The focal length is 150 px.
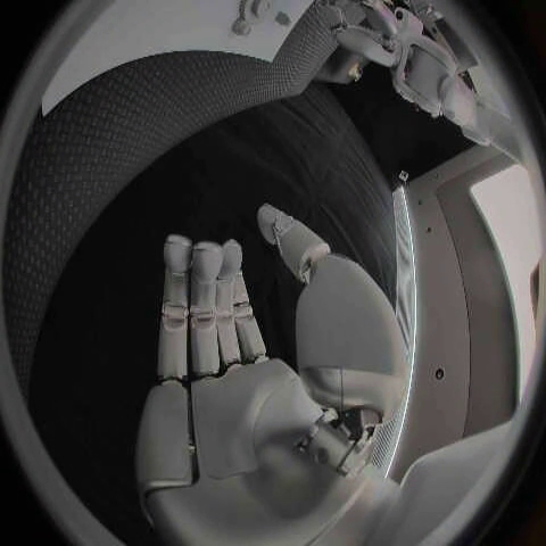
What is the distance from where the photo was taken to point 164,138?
6.95 inches
